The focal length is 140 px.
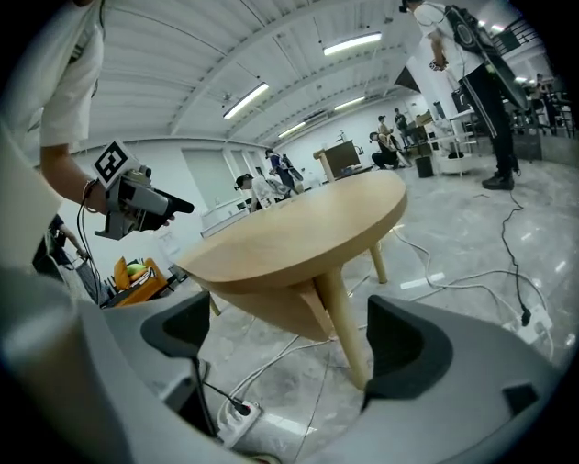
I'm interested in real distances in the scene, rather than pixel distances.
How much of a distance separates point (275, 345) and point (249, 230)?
49.2cm

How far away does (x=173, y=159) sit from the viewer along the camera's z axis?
89.32 inches

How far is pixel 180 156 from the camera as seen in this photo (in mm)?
2407

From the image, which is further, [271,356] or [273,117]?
[273,117]

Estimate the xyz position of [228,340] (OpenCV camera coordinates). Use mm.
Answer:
(-300, 546, 563)

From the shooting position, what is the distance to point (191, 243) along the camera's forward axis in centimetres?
234.6

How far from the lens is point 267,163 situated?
558.2 cm

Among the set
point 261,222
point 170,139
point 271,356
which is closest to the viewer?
point 261,222

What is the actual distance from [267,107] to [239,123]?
986 millimetres

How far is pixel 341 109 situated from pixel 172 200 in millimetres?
6431

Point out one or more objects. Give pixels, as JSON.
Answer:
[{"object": "white power strip", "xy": [237, 414]}]

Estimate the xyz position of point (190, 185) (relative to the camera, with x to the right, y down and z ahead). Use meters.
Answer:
(-2.178, -1.017, 2.565)

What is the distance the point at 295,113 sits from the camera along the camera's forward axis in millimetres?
4008

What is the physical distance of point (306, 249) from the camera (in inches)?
4.49

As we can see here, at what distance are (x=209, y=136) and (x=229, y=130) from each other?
0.715 meters

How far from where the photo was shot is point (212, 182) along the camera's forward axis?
10.704 feet

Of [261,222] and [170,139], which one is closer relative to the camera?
[261,222]

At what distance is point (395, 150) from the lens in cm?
234.9
